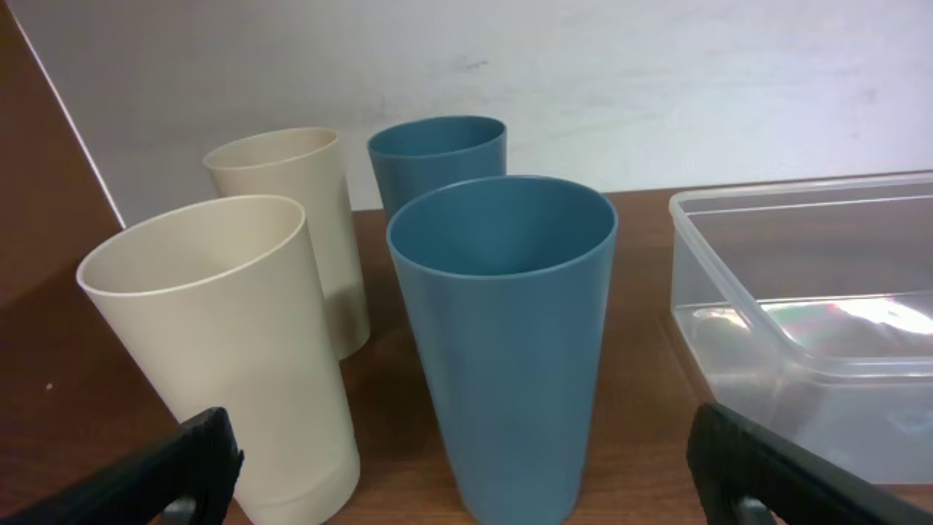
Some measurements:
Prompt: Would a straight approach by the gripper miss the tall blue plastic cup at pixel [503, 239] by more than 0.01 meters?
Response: yes

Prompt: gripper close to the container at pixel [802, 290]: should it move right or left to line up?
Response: right

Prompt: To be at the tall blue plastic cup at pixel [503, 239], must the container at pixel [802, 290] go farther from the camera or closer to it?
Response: closer

